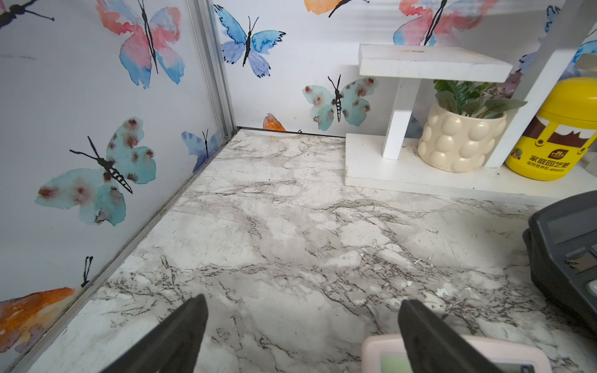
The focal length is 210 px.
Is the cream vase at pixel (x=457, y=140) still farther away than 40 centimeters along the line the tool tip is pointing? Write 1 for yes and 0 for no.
0
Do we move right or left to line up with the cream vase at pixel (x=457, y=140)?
My answer: right.
